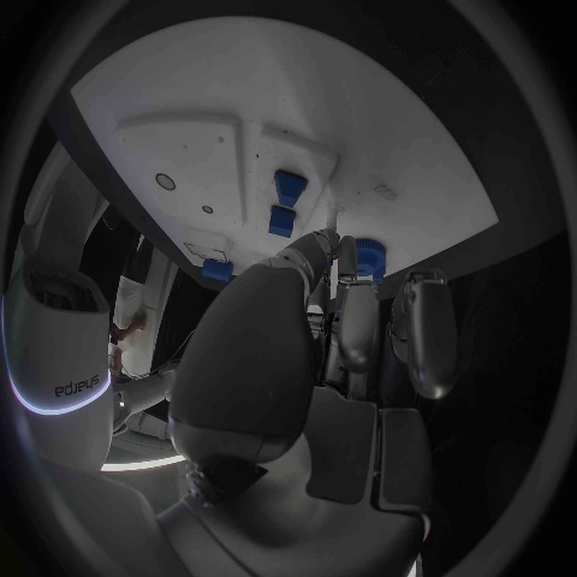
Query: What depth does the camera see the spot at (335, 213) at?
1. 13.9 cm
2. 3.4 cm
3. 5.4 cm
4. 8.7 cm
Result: 1. 13.9 cm
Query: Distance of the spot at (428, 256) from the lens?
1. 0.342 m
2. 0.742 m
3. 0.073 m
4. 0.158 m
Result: 4. 0.158 m
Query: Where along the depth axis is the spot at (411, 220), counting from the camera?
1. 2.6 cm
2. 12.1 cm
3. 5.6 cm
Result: 2. 12.1 cm
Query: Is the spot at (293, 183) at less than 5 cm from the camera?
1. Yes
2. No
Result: 2. No
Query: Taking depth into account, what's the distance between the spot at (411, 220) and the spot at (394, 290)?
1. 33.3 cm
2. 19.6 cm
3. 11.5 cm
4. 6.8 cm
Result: 2. 19.6 cm
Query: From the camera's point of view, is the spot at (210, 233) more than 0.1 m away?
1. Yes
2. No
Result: 1. Yes
